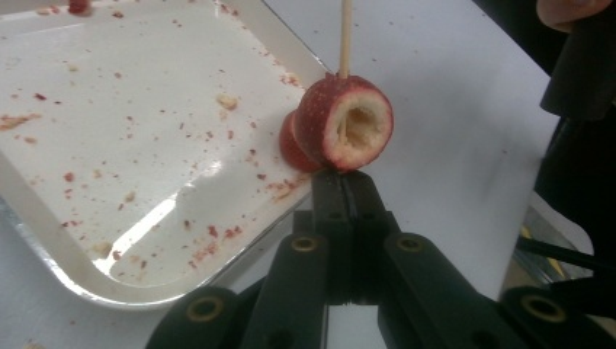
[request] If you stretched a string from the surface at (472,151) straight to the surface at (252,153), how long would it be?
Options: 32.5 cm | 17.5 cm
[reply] 17.5 cm
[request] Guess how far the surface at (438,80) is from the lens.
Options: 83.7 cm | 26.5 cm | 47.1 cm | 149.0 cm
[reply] 26.5 cm
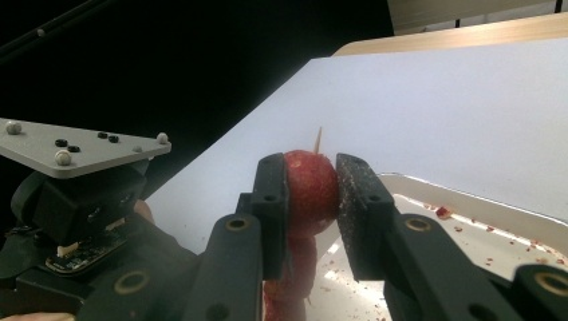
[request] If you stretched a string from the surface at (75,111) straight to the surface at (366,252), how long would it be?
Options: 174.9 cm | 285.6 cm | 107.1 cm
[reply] 107.1 cm
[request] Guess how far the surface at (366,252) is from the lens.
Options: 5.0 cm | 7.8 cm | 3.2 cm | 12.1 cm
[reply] 7.8 cm
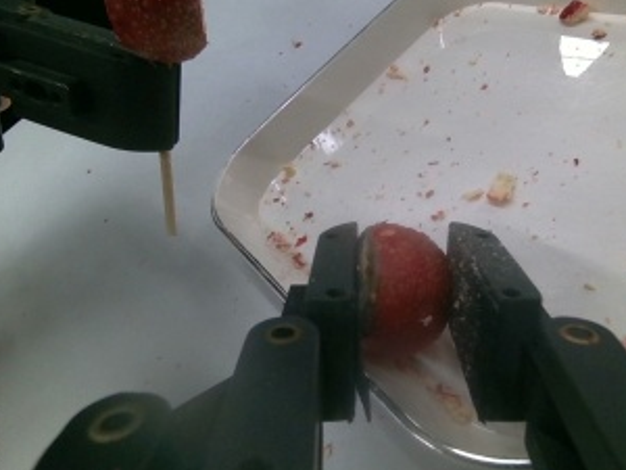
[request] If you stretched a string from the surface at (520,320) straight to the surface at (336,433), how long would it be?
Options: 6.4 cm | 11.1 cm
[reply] 6.4 cm
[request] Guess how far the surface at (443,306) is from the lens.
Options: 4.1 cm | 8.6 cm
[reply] 8.6 cm
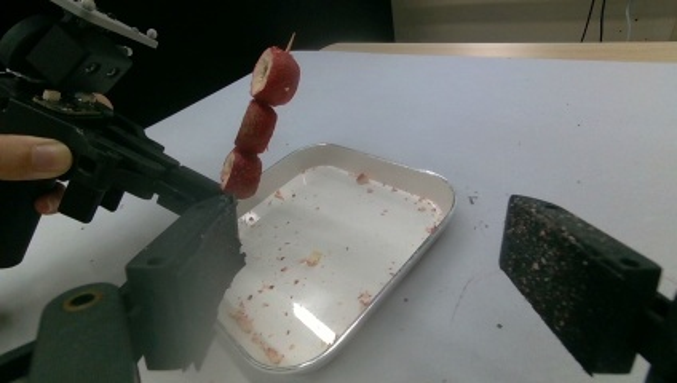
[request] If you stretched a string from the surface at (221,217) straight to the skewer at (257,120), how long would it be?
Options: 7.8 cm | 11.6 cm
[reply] 11.6 cm
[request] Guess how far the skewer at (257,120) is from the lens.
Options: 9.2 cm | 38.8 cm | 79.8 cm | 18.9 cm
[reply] 18.9 cm
